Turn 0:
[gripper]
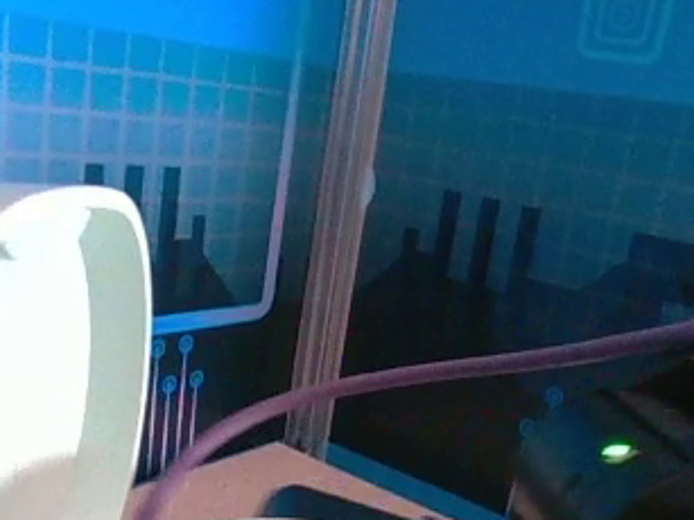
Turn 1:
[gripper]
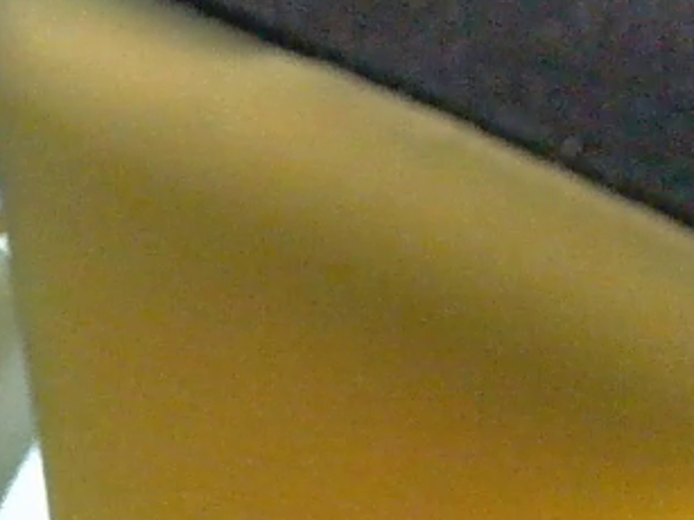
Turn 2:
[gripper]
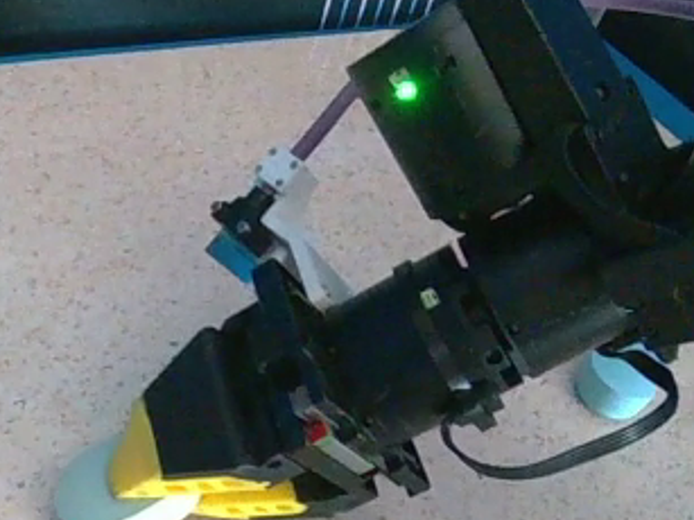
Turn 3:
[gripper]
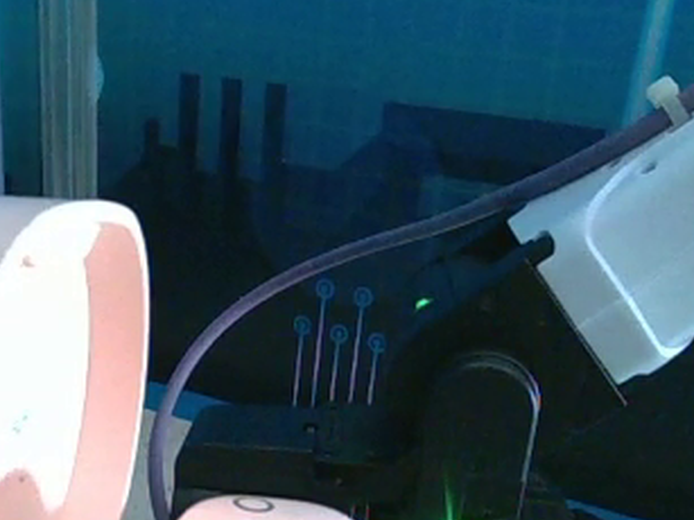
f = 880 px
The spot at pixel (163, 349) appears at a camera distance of 87.2 cm.
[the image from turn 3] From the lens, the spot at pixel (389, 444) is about 29.4 cm away.
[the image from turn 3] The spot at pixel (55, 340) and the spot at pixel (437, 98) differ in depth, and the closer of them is the spot at pixel (55, 340).
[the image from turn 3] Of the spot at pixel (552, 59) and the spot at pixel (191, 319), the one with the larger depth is the spot at pixel (191, 319).
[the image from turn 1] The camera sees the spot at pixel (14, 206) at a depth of 3.0 cm.
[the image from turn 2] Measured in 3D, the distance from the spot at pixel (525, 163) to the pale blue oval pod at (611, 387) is 24.0 cm.
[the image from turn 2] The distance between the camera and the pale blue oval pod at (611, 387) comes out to 47.9 cm.
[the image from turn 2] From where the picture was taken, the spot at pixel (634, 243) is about 25.9 cm away.
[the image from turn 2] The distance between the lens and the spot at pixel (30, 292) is 43.5 cm.
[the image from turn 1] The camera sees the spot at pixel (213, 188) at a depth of 2.7 cm.
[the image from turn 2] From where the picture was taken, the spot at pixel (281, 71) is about 66.3 cm away.
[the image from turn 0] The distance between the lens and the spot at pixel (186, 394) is 86.4 cm.
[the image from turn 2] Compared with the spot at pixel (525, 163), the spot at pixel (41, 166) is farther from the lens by 23.0 cm.
